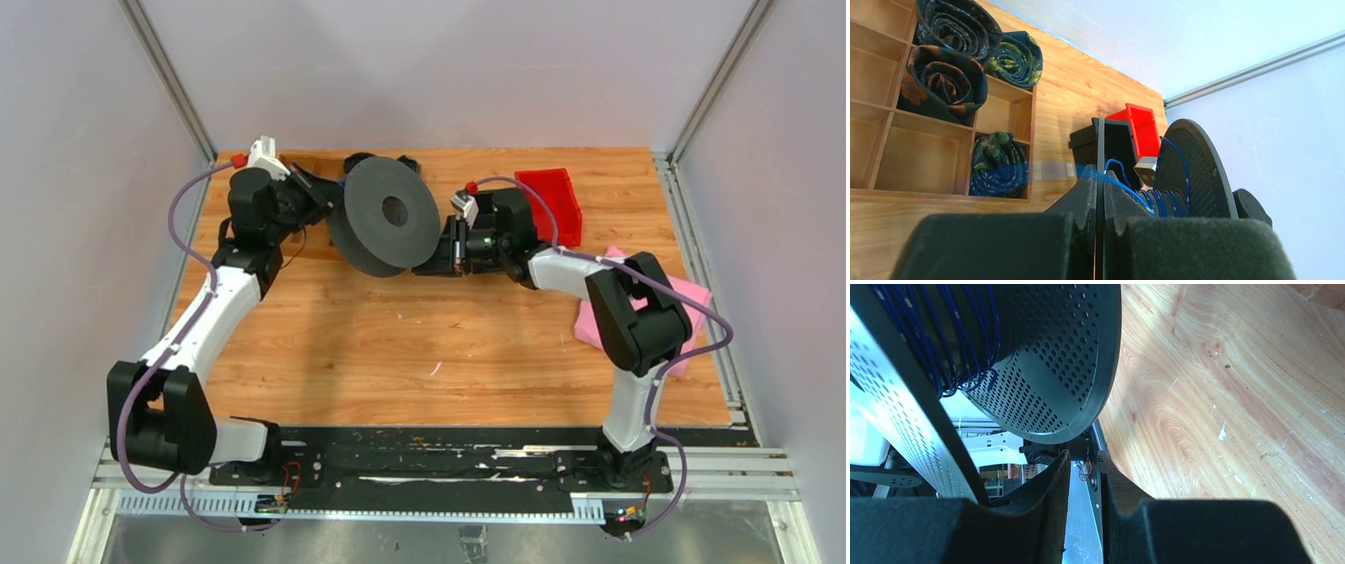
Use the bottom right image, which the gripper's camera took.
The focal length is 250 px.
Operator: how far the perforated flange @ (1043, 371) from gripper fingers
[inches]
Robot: 2.1 inches
